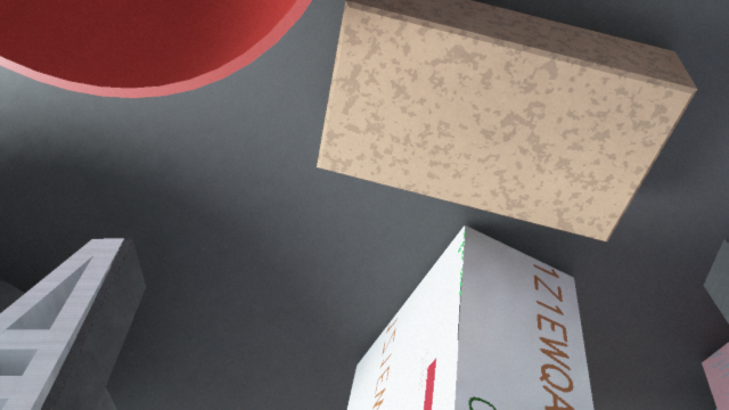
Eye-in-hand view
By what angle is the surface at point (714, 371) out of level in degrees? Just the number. 90
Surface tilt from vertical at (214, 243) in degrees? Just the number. 90
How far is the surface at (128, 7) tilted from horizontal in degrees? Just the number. 68
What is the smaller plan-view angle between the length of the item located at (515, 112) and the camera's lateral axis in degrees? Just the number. 11
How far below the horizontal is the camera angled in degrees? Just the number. 52
